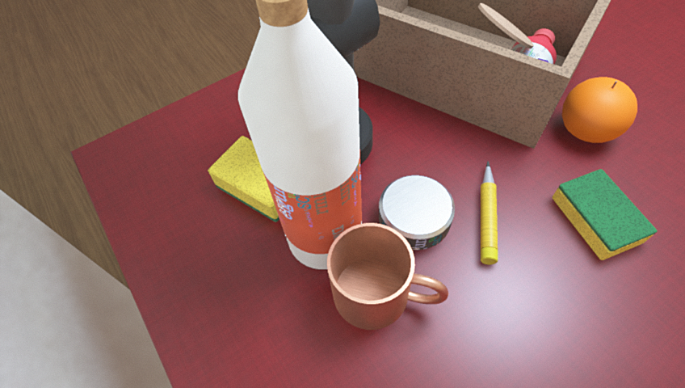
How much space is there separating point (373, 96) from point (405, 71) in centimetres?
6.2

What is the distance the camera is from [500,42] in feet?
2.225

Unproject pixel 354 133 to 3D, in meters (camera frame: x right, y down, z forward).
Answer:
(0.009, -0.046, 0.336)

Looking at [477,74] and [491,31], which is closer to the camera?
[477,74]

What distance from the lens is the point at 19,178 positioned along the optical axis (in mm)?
1435

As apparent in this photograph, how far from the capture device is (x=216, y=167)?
530 millimetres

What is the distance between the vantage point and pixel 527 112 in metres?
0.530

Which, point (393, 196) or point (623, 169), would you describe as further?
point (623, 169)

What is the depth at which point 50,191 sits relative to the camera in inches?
55.09

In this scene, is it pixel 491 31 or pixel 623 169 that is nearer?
pixel 623 169

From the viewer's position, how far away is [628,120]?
0.515 meters

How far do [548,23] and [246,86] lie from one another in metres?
0.519

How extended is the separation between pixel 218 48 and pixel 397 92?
132.5 cm

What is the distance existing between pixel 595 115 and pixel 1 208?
0.754 meters

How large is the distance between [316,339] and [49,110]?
5.328ft

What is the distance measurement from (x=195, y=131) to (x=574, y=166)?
1.667 ft

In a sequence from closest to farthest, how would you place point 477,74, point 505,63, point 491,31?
point 505,63
point 477,74
point 491,31

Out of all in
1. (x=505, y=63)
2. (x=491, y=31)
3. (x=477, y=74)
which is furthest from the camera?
(x=491, y=31)

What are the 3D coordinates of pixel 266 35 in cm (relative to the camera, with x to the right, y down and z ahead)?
(-4.7, -9.8, 26.8)

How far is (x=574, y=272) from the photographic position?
0.474m

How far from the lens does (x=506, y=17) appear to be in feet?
2.157

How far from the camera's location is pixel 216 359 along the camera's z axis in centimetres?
44.4

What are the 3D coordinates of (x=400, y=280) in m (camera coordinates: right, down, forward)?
(0.063, 0.095, 0.475)
